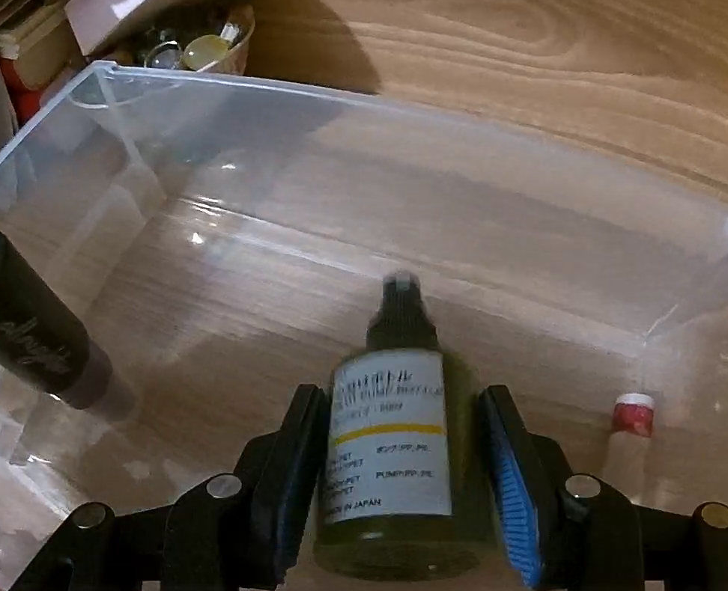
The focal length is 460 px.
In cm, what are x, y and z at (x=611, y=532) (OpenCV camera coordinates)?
(4.0, 4.0, 6.1)

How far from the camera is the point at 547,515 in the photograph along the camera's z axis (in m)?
0.068

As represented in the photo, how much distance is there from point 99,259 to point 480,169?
168 mm

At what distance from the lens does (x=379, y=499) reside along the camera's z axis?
0.277 ft

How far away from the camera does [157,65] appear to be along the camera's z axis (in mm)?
186

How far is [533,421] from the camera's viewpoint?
151mm

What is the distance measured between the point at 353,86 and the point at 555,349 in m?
0.189

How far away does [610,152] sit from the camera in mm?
228

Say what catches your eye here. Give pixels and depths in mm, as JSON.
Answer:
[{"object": "bin", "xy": [332, 104], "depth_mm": 132}, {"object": "green pump bottle", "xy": [389, 448], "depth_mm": 90}, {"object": "black-capped tube", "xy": [22, 336], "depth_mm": 88}, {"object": "small red-capped tube", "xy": [628, 437], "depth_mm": 131}]

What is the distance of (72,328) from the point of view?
107mm

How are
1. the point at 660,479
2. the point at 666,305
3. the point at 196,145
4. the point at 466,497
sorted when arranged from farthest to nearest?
the point at 196,145, the point at 666,305, the point at 660,479, the point at 466,497

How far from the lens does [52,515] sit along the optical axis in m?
0.135

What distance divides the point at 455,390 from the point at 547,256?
81mm

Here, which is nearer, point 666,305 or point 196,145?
point 666,305

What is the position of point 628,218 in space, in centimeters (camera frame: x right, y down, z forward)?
(8.2, -2.4, 12.6)

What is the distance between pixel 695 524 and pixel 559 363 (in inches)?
4.10

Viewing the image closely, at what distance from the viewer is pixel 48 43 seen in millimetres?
179

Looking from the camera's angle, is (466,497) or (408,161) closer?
(466,497)
